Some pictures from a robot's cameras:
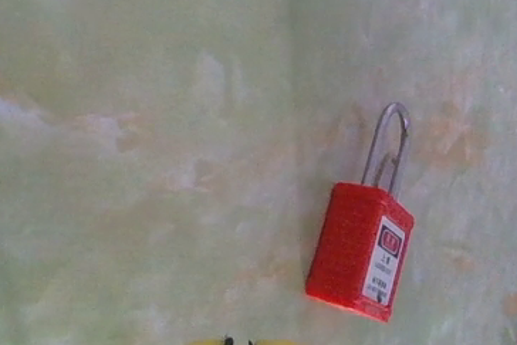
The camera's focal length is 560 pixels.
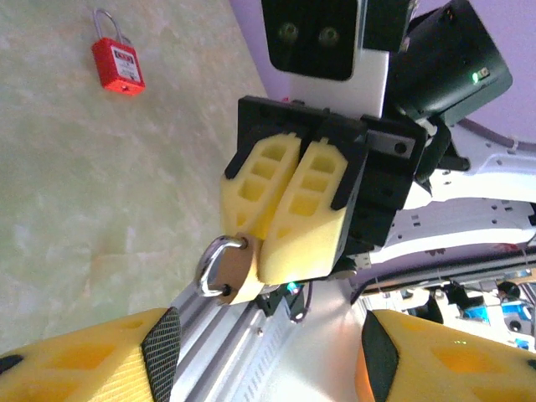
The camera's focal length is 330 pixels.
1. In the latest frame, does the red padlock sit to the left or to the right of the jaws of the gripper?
Left.
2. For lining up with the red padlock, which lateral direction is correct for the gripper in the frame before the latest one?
Right.
